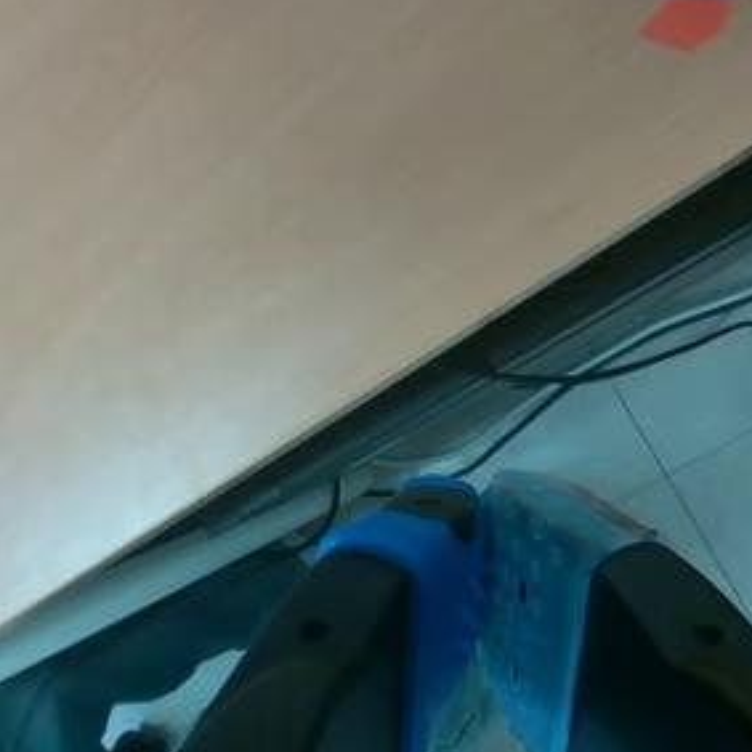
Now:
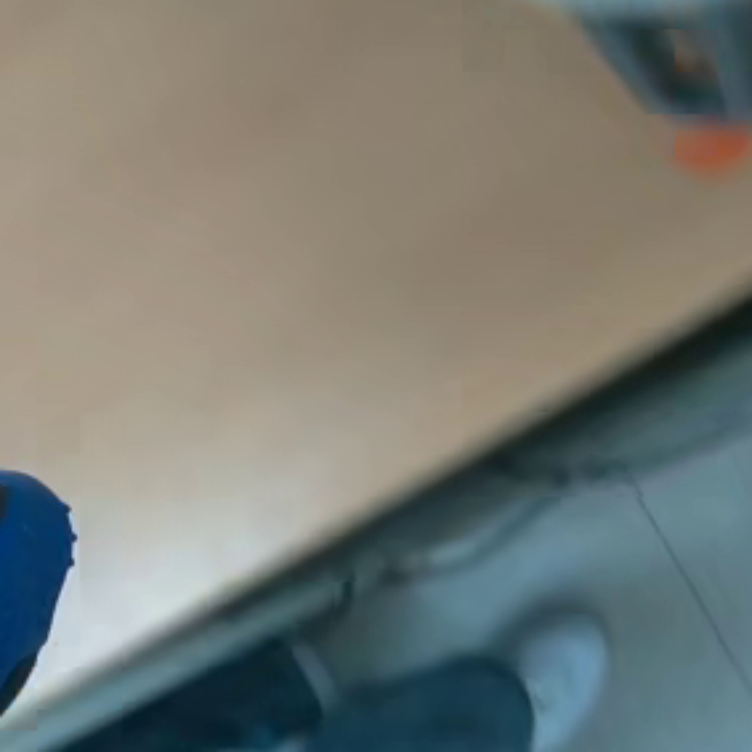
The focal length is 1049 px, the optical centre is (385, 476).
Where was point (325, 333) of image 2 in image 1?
[296, 228]
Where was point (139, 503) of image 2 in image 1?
[112, 409]
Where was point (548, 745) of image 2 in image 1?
hidden
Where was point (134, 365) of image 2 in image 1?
[101, 267]
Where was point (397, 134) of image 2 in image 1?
[364, 14]
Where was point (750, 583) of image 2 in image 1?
[738, 489]
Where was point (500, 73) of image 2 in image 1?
out of view
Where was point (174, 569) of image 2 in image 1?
[150, 476]
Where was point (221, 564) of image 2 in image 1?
[198, 469]
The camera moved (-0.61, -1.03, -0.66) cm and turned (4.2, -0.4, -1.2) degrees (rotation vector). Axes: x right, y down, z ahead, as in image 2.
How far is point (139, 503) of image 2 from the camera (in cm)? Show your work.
Match in image 1: (112, 409)
Lens distortion: small
Corrected for the turn = (112, 409) rotated by (-4.2, 0.4, 1.2) degrees = (121, 480)
Shift in y = 480 - 503 = -23 px
Pixels from centre = 480 - 476 = 4 px
Depth = (focal length × move down - pixels from centre × move ahead) / shift = (1049 × (-1.03) - 4 × (-0.66)) / (-23) = (-1080.47 - (-2.64)) / (-23) = -1077.83 / (-23) = 46.9 cm
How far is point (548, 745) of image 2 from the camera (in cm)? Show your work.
Match in image 1: hidden, so can't triangulate
Depth by eye ≈ 112.7 cm
